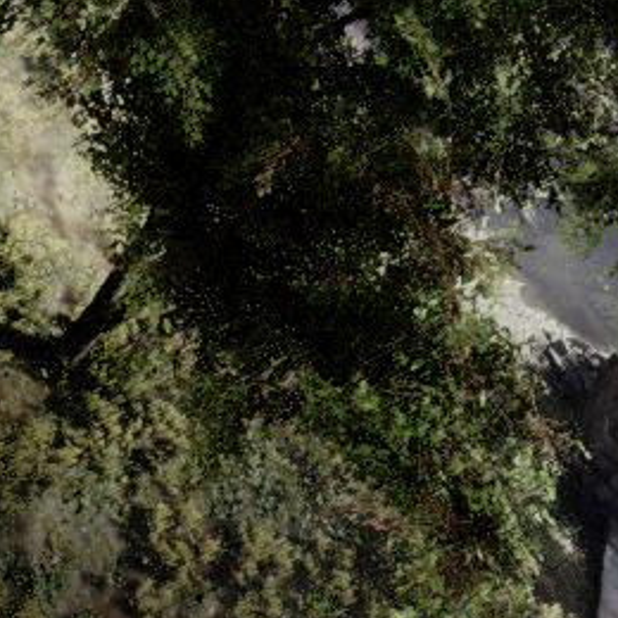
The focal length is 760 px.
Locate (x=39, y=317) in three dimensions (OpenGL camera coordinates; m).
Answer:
(-3.98, -0.04, -11.15)

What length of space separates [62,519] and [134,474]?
1.38 m

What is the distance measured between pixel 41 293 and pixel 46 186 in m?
2.47

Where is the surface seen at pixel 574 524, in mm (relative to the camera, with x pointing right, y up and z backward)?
(4953, -3795, -16416)

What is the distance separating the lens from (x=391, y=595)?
12.6m

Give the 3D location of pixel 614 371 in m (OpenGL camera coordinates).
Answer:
(7.58, -1.26, -20.80)

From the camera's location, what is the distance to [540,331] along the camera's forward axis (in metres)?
23.4

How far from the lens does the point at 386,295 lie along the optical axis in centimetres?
560

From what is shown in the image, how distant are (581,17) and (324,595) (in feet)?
28.9

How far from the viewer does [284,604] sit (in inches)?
453

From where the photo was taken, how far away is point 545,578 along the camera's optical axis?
1430cm

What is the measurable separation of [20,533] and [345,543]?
5.18m

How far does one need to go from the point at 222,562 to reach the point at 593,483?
9489 mm

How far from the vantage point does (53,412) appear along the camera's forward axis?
10.6 m

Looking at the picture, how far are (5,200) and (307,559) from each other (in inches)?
283

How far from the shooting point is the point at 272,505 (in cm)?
1236

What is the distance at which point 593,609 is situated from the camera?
14918 mm

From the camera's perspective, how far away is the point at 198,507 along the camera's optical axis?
37.8 ft
